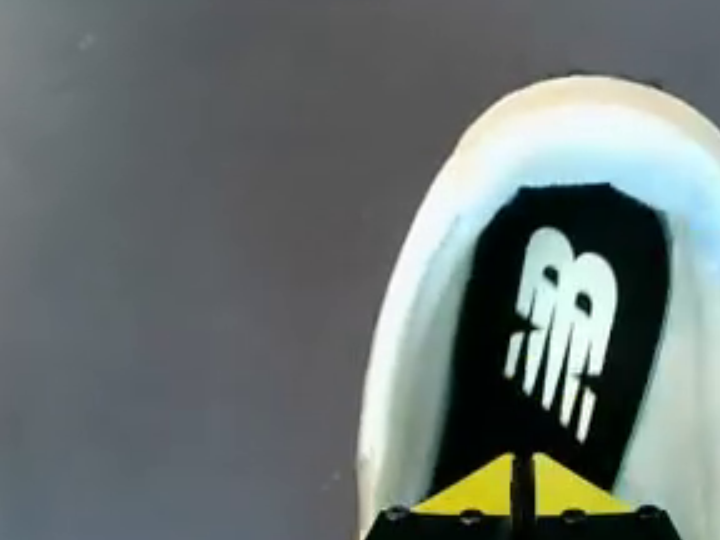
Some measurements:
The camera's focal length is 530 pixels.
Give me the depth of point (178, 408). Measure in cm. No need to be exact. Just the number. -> 24
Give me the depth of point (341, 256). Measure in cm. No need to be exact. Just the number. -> 20
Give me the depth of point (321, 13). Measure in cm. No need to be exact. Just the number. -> 21
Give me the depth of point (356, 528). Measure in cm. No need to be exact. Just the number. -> 21
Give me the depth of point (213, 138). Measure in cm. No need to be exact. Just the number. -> 22
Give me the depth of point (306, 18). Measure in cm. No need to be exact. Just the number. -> 21
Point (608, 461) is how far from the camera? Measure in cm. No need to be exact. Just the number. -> 13
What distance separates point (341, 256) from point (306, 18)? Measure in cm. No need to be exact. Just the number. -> 10
